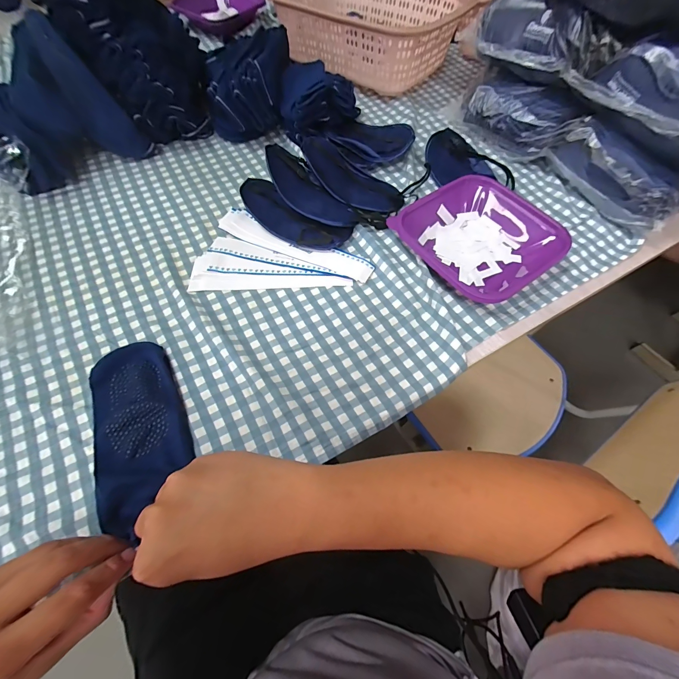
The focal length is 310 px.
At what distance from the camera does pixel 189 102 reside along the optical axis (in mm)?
476

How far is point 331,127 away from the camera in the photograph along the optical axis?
1.694 feet

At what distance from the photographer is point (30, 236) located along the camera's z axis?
1.379 feet

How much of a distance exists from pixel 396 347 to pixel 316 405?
0.117 m

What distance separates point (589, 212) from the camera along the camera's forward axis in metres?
0.461

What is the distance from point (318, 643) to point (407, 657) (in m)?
0.098

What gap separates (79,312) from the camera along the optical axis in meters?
0.379

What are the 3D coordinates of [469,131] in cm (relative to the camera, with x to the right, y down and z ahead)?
(22.9, -36.7, 54.2)

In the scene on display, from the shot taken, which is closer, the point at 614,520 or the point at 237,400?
the point at 614,520

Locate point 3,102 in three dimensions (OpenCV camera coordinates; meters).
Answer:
(-0.436, -0.308, 0.399)

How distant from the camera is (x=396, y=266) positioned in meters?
0.418

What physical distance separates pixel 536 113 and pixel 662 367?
1104 mm

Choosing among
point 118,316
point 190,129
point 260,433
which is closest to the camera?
point 260,433

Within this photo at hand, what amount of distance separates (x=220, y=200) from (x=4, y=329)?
0.314 metres

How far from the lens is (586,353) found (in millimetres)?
1082

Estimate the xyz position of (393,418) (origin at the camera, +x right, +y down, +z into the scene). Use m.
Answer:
(0.059, 0.086, 0.335)

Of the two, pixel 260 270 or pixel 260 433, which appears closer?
pixel 260 433

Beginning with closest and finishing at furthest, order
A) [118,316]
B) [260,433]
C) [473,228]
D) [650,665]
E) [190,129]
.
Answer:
[650,665] → [260,433] → [118,316] → [473,228] → [190,129]

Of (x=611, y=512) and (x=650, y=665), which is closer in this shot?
(x=650, y=665)

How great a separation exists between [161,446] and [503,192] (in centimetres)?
52.8

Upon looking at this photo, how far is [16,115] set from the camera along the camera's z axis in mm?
384

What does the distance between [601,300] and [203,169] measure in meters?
1.415

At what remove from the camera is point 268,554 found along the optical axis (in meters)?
0.203
